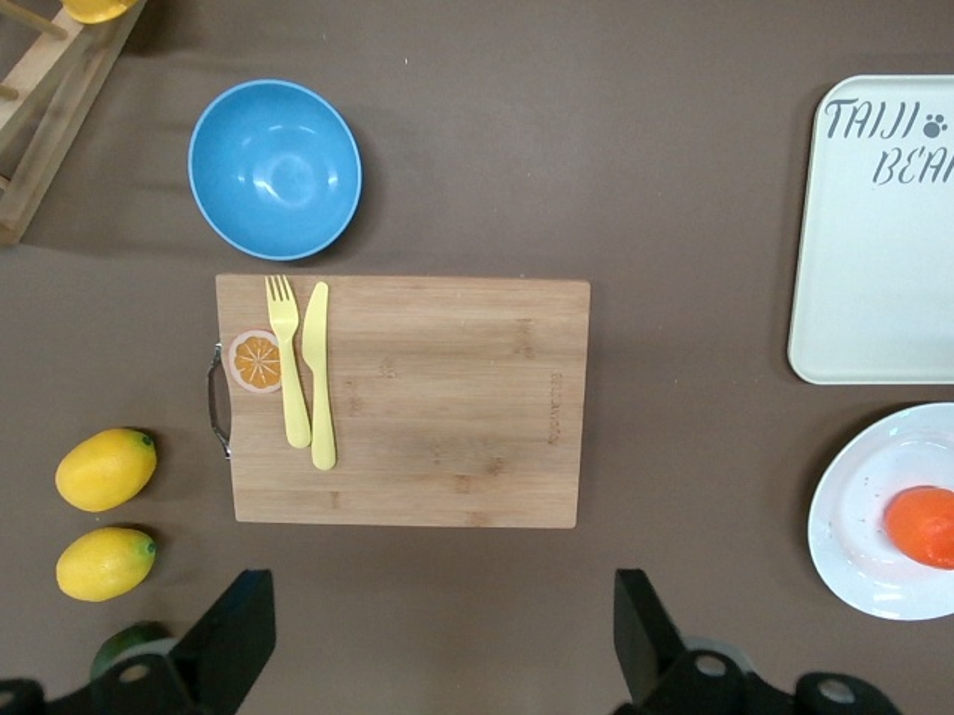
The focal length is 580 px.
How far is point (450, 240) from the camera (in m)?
0.508
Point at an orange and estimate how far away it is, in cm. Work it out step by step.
Pixel: (921, 526)
Edge pixels: (918, 486), (918, 562)
Size in pixels = 562 - 486 = 76 px
True size ~ 7.0 cm
Depth = focal length * true size / size in pixels = 580 * 7.0 / 76 = 53.4 cm
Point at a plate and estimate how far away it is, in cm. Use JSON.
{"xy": [859, 523], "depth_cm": 56.5}
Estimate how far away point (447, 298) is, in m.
0.509
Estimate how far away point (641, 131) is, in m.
0.488
